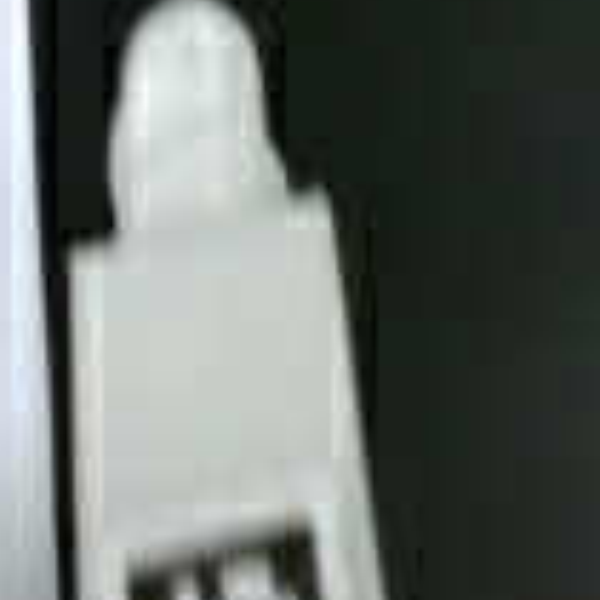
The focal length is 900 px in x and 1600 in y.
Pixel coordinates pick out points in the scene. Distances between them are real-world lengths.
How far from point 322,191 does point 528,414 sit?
3.7 cm

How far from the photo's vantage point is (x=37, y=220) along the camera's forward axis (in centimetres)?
14.2

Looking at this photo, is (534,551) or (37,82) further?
(37,82)

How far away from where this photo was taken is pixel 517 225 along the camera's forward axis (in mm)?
141

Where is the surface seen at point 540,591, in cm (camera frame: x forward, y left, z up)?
(12.1, -3.2, -2.2)

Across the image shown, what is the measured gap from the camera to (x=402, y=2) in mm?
157

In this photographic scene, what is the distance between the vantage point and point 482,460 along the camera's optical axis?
12.8cm

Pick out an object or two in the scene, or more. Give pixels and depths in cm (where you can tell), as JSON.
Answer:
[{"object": "tagged leg", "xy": [220, 482]}, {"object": "bare tabletop", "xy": [574, 197], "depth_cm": 14.3}]

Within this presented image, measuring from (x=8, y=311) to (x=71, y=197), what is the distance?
0.015m

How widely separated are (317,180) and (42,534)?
2.06 inches

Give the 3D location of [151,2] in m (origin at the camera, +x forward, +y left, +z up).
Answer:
(0.158, 0.026, 0.029)

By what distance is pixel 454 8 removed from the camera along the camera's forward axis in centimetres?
15.6

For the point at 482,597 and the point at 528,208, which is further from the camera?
the point at 528,208

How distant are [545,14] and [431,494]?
0.185ft

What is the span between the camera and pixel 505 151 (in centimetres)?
14.6

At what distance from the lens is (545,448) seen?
12.8cm

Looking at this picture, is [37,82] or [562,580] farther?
[37,82]

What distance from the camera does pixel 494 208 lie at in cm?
14.2
